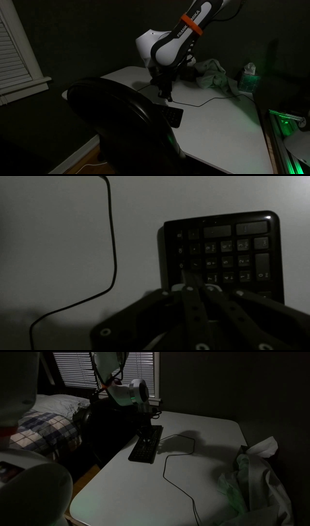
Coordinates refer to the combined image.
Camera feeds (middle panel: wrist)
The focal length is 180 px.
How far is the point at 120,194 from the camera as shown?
267 millimetres

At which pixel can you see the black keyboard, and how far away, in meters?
[227, 262], 0.218 meters

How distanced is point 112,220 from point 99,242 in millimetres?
40

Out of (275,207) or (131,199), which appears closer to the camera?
(275,207)

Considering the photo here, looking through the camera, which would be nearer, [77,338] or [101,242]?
[101,242]

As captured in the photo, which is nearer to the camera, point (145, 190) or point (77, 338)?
point (145, 190)

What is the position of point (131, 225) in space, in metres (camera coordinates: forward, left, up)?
(0.266, 0.036, 0.057)

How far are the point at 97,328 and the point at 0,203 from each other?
0.367 m

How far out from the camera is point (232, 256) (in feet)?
0.713

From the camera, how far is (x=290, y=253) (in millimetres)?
220

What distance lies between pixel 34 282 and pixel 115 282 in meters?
0.154

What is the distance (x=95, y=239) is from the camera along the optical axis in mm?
281

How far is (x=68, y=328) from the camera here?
0.992ft

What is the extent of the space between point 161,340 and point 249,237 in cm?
18.4

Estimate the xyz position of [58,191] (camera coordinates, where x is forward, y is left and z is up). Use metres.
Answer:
(0.291, 0.159, 0.118)

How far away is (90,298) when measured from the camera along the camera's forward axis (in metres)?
0.289

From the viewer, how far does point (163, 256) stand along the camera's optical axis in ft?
0.843

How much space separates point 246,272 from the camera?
8.46 inches
